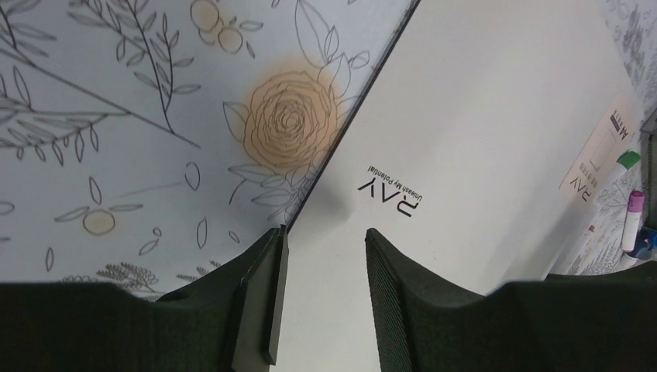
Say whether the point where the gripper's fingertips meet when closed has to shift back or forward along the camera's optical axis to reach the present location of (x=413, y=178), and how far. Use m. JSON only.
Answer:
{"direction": "forward", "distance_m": 0.028}

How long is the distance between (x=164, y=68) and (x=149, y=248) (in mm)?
65

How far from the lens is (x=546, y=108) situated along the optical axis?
21.8cm

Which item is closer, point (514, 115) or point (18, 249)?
point (18, 249)

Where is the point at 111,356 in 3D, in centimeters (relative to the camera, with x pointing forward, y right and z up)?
(3.5, -2.3, -1.8)

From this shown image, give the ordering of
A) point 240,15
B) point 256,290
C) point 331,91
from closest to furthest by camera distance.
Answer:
1. point 256,290
2. point 240,15
3. point 331,91

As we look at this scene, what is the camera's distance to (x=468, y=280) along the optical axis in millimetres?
240

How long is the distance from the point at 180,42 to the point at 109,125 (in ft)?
0.112

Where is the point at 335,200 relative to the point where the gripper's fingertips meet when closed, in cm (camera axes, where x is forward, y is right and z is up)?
(1.0, 0.5, 1.4)

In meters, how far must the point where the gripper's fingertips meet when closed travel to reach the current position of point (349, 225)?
0.023

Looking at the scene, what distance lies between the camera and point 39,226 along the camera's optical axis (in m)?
0.104

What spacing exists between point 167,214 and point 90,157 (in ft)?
0.102

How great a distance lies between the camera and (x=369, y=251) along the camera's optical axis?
12.7cm

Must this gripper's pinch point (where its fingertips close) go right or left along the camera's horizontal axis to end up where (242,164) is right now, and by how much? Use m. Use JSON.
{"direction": "left", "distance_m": 0.032}

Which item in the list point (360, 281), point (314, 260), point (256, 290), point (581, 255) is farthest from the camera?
point (581, 255)

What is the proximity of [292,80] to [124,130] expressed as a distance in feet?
0.200

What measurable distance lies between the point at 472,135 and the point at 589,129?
0.147m

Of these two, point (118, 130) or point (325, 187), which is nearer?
point (118, 130)

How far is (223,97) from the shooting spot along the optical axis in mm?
118

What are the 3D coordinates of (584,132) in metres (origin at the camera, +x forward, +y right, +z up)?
(0.260, 0.201, 0.045)

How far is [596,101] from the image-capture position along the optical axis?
0.836ft

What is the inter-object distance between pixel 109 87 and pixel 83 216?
0.043m

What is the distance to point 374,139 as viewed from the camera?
0.157 m

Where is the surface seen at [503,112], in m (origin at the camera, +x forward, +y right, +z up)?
(0.197, 0.103, 0.046)

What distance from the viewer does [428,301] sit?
64 mm

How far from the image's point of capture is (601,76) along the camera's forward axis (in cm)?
24.6

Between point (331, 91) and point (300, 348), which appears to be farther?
point (300, 348)
